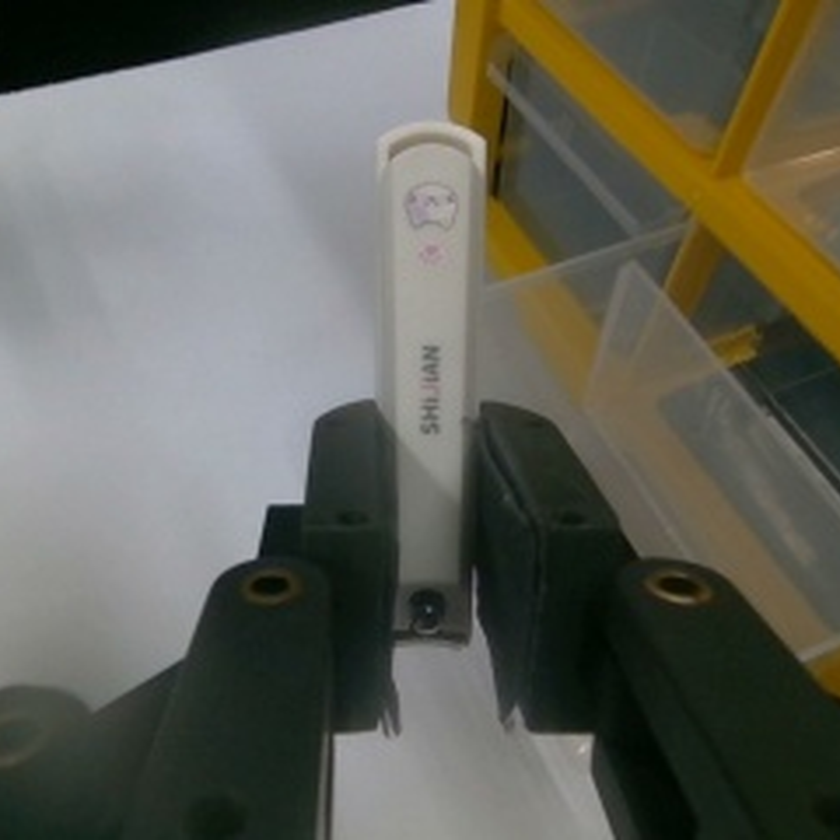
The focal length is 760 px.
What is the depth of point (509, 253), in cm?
33.4
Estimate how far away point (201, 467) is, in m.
0.301
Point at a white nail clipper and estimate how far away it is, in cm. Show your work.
Location: (428, 166)
Opposite edges: (432, 124), (432, 638)
Size in the image = 638 - 124 = 514 px
True size ≈ 6.0 cm
Depth = focal length × true size / size in the image = 760 × 6.0 / 514 = 8.9 cm
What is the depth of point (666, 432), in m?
0.239
